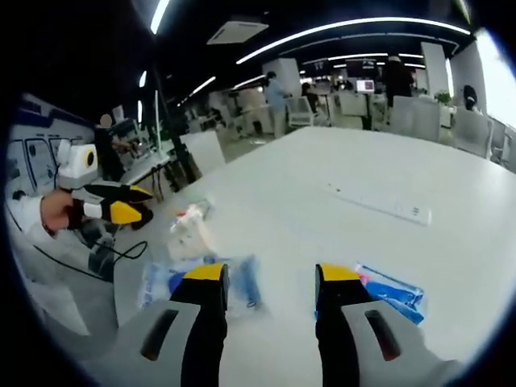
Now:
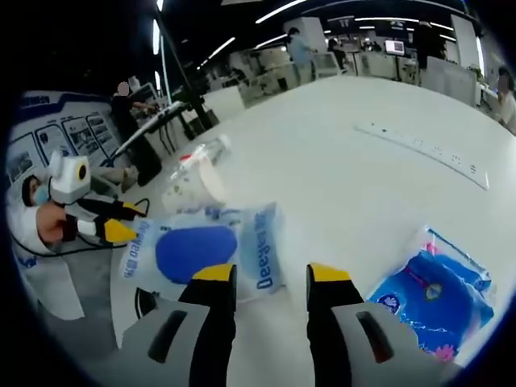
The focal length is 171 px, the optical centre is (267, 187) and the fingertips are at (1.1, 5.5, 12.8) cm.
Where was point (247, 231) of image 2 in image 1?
[236, 274]
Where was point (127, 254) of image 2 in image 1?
[144, 289]
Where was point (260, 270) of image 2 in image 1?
[247, 296]
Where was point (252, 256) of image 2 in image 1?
[241, 289]
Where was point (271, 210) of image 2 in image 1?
[251, 259]
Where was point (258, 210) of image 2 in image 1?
[242, 259]
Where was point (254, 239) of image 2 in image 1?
[241, 278]
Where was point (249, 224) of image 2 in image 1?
[237, 268]
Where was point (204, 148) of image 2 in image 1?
[195, 208]
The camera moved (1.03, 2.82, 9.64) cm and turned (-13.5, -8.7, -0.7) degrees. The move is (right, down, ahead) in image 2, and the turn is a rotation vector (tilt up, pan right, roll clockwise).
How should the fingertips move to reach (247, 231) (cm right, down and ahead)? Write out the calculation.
Same point in image 1: (236, 274)
Lens distortion: too large to triangulate
Depth ≈ 17.7 cm
Right of the camera = (x − centre x) × depth / focal length = (247 − 267) × 17.7 / 171 = -2.1 cm
Down from the camera = (y − centre y) × depth / focal length = (231 − 187) × 17.7 / 171 = 4.6 cm
From the fingertips = (right, down, depth) − fingertips = (-2.1, 4.6, 17.7) − (1.1, 5.5, 12.8) = (-3.2, -0.9, 4.9) cm
Would closing now pinch that exact spot? no
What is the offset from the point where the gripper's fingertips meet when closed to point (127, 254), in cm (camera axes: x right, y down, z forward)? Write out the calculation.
Same point in image 1: (144, 289)
Lens distortion: significant, but it mostly cancels in the depth
Corrected for the turn = (144, 289) rotated by (13.5, 8.7, 0.7) degrees = (188, 233)
Disparity in x = 188 − 127 = 61 px
Pixels from centre = 188 − 267 = -79 px
Depth = (focal length × move right − pixels from centre × move ahead) / disparity = (171 × 1.03 − (-79) × 9.64) / 61 = (176.13 − (-761.56)) / 61 = 937.69 / 61 = 15.4 cm
Right of the camera ≈ -18.3 cm
Down from the camera ≈ 8.7 cm
From the fingertips = (right, down, depth) − fingertips = (-18.3, 8.7, 15.4) − (1.1, 5.5, 12.8) = (-19.4, 3.2, 2.6) cm
Would closing now pinch that exact spot? no
